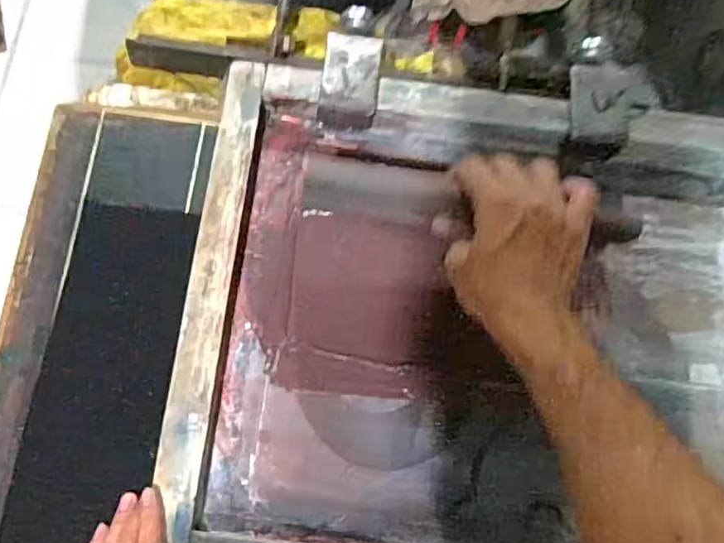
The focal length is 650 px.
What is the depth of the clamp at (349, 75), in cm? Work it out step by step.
Edge pixels: (360, 6), (343, 129)
True size ≈ 11.9 cm
Size in pixels = √((360 − 343)² + (129 − 6)²) = 124 px
Distance = focal length × true size / size in pixels = 650 × 11.9 / 124 = 62.4 cm
